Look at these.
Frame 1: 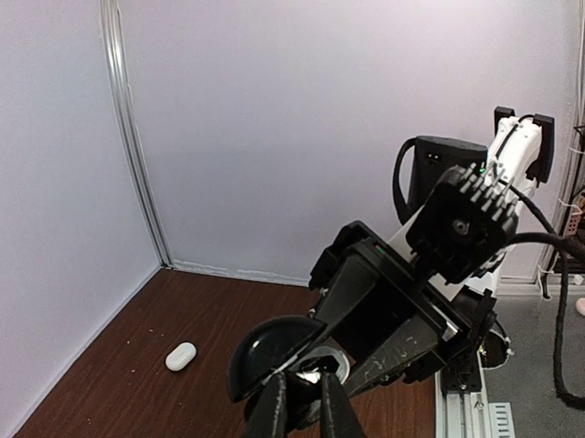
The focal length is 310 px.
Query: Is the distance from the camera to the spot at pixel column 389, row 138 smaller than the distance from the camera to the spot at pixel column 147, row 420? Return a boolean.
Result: false
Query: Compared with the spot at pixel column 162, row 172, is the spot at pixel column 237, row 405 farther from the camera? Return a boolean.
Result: false
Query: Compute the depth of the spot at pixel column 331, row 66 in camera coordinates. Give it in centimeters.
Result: The spot at pixel column 331, row 66 sits 51.8 cm from the camera.
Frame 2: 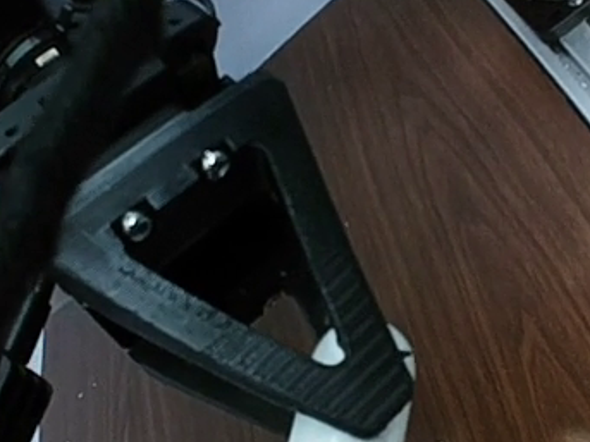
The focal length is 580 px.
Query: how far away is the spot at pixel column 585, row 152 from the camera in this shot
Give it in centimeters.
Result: The distance from the camera to the spot at pixel column 585, row 152 is 29.0 cm.
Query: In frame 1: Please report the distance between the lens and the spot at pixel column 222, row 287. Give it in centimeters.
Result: The depth of the spot at pixel column 222, row 287 is 71.8 cm.
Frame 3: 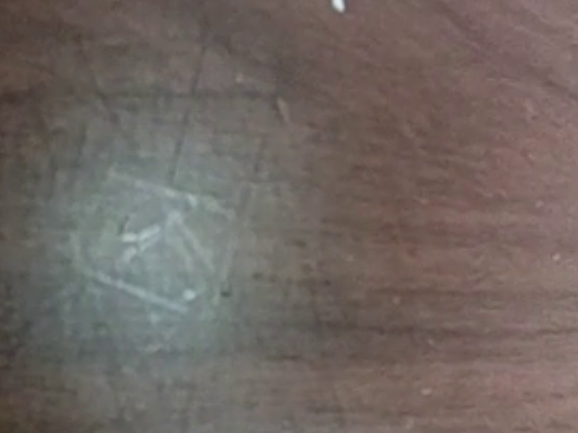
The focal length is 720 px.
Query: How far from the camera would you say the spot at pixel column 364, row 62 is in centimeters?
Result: The scene depth at the spot at pixel column 364, row 62 is 12.0 cm.
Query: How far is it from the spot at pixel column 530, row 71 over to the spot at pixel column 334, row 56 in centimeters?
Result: The 3D distance between the spot at pixel column 530, row 71 and the spot at pixel column 334, row 56 comes to 4.6 cm.
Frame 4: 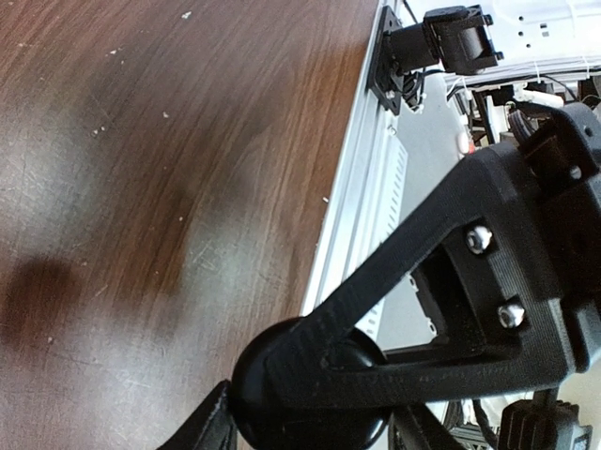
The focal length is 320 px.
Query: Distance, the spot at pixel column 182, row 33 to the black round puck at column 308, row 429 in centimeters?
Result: The distance of the spot at pixel column 182, row 33 from the black round puck at column 308, row 429 is about 21.9 cm.
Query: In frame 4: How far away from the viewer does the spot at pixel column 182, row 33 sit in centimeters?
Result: The spot at pixel column 182, row 33 has a depth from the camera of 16.3 cm.
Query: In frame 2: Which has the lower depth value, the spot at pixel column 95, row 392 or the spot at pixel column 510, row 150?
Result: Of the spot at pixel column 95, row 392 and the spot at pixel column 510, row 150, the one in front from the camera's view is the spot at pixel column 510, row 150.
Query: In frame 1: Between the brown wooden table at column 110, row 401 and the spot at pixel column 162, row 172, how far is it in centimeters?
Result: A straight line from the spot at pixel column 162, row 172 to the brown wooden table at column 110, row 401 would be 55.5 cm long.
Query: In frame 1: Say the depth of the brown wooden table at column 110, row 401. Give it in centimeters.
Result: The camera is separated from the brown wooden table at column 110, row 401 by 42.6 cm.
